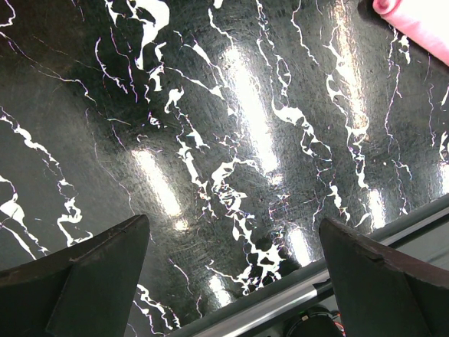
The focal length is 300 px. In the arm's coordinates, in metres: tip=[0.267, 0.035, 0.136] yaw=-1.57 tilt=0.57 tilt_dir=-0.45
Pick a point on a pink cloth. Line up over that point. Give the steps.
Pink cloth: at (444, 27)
Spot straight below the gripper: (198, 159)
Error right in the image ≈ 0.215 m
Error up in the image ≈ 0.112 m
Image right, in the arm's axes = (cos(yaw), sin(yaw)) = (cos(-1.57), sin(-1.57)) = (0.001, -1.000)
Image up, in the arm's axes = (-sin(yaw), cos(yaw)) = (1.000, 0.001)
Move = error right · image right + error up · image up = 0.215 · (0.001, -1.000) + 0.112 · (1.000, 0.001) = (0.112, -0.215) m
Goal = tip + move = (0.267, 0.035) + (0.112, -0.215) = (0.379, -0.180) m
Length of the move = √(0.112² + (-0.215)²) = 0.242 m
Lined up already (within 0.02 m)? 0.242 ≥ 0.02, so no
